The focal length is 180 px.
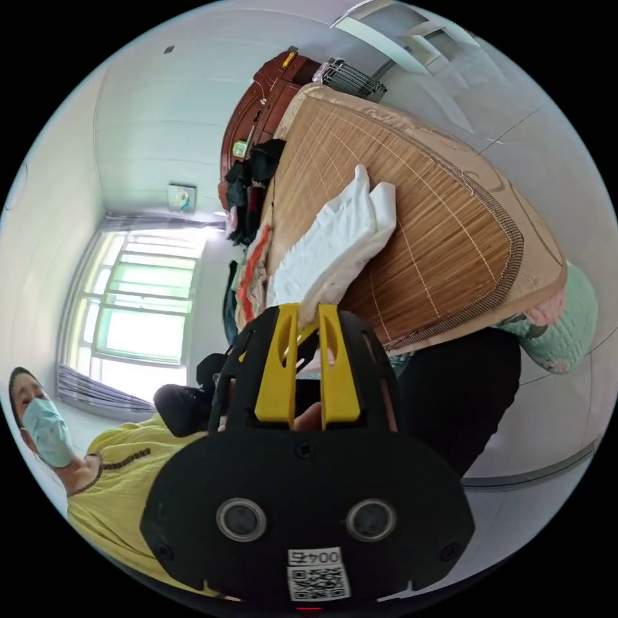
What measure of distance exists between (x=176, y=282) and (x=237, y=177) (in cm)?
186.2

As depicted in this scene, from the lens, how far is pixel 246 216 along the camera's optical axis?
67.33 inches

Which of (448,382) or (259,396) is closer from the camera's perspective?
(259,396)

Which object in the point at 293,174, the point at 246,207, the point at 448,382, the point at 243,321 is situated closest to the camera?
the point at 448,382

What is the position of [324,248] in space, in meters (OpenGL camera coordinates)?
(0.039, 0.175, -0.465)

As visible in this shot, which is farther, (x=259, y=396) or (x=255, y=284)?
(x=255, y=284)

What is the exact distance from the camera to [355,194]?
33.6cm

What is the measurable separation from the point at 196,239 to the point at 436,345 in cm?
364.9

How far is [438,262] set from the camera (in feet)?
0.579

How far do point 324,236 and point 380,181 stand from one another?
21.2cm

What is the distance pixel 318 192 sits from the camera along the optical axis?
0.567 metres

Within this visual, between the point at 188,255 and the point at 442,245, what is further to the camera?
the point at 188,255

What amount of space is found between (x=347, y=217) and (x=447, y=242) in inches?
10.02

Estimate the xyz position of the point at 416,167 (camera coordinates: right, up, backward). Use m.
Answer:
(0.183, 0.250, -0.214)

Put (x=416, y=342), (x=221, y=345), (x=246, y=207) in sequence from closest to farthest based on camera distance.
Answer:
(x=416, y=342)
(x=246, y=207)
(x=221, y=345)

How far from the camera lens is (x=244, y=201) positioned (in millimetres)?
1682

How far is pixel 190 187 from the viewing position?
208.7 cm

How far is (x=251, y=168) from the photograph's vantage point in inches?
61.12

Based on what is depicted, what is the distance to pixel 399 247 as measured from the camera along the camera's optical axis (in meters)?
0.238

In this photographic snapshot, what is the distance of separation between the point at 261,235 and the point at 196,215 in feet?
8.692

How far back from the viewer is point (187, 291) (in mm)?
2427

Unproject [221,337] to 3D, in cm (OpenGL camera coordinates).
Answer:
(-126.6, -33.2, -236.1)

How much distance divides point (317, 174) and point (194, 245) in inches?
119.77
